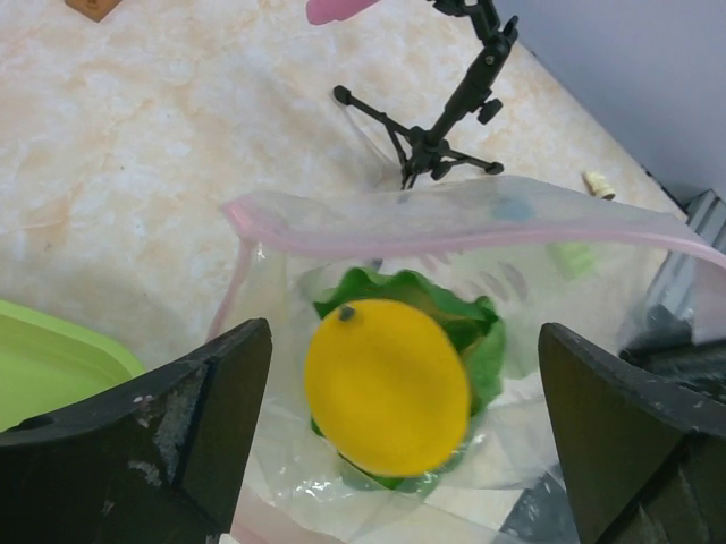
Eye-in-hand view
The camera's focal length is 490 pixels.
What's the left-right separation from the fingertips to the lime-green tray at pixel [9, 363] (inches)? With respect to the gripper tips, the lateral displacement of the lime-green tray is 11.0 inches left.
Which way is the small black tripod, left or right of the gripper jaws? Relative to my fingers, the small black tripod is on my right.
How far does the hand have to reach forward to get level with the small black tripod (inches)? The small black tripod lies ahead of the gripper tips, along the gripper axis, by 11.5 inches.
